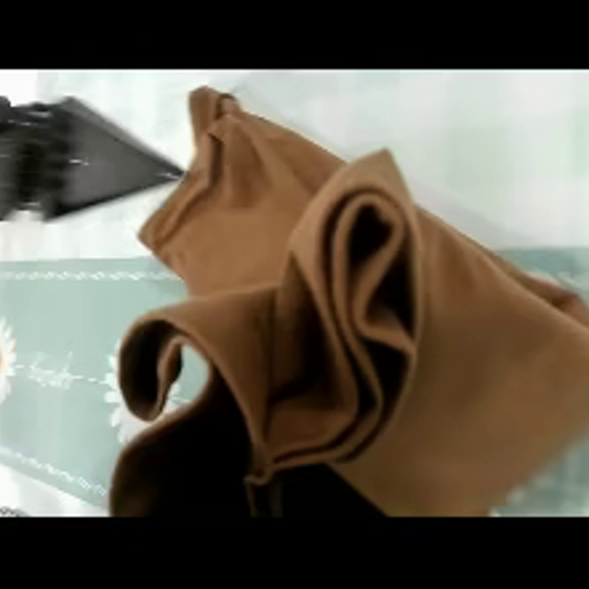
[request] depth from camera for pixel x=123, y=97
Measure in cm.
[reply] 65.9
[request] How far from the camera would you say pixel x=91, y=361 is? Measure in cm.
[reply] 66.5
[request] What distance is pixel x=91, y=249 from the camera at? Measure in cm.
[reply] 68.0
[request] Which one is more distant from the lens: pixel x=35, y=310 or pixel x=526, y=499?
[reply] pixel x=35, y=310
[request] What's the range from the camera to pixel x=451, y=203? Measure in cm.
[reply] 41.8
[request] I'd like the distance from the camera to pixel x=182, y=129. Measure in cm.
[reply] 59.4
